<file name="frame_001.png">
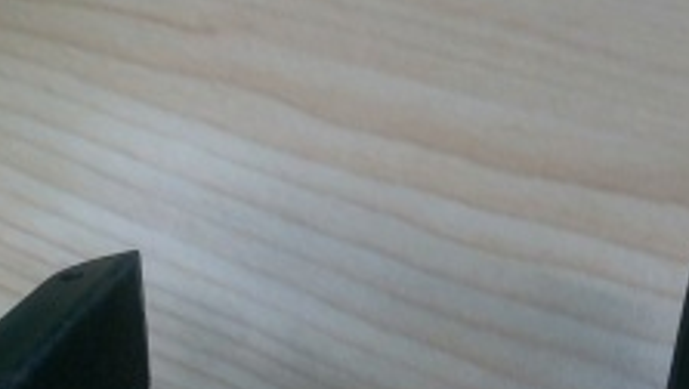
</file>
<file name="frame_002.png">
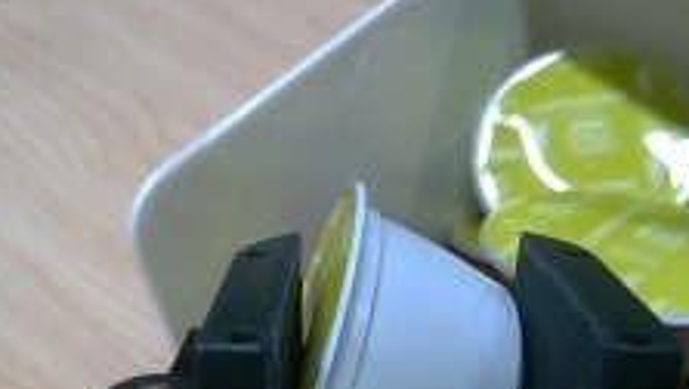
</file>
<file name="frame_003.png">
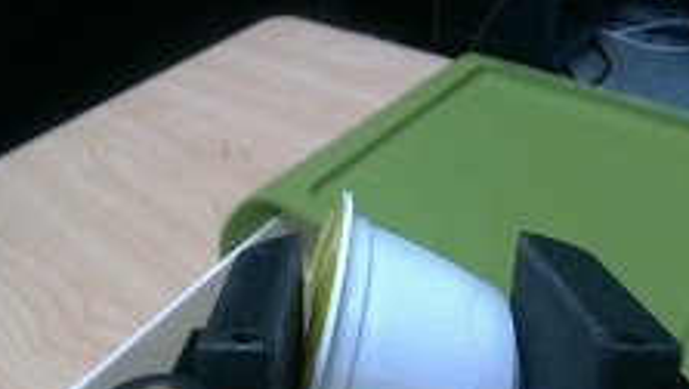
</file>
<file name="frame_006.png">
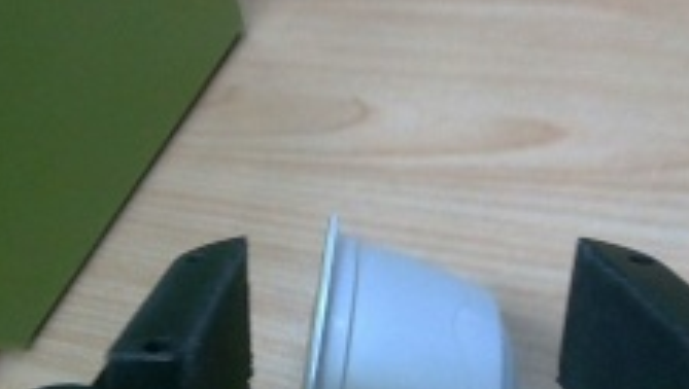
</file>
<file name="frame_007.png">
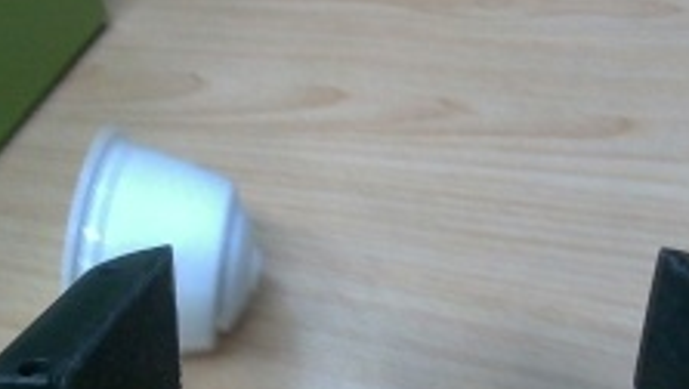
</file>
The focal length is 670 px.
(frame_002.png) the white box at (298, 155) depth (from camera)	127 mm
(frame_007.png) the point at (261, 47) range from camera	237 mm
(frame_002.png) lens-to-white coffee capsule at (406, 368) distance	78 mm
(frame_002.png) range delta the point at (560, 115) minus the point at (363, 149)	27 mm
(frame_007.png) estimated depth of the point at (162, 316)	90 mm
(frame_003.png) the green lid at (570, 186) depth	214 mm
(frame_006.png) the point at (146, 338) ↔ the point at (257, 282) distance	82 mm
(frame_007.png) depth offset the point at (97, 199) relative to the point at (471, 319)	-25 mm
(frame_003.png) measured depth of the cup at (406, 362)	78 mm
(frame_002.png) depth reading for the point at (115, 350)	216 mm
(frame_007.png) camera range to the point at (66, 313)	77 mm
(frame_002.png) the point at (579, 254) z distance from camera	91 mm
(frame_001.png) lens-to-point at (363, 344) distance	126 mm
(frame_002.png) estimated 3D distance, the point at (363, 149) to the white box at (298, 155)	19 mm
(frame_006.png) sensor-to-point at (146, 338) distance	72 mm
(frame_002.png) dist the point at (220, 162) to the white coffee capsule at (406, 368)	51 mm
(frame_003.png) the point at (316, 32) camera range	634 mm
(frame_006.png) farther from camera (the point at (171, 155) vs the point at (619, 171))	The point at (171, 155)
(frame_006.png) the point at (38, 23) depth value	144 mm
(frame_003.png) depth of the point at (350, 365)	75 mm
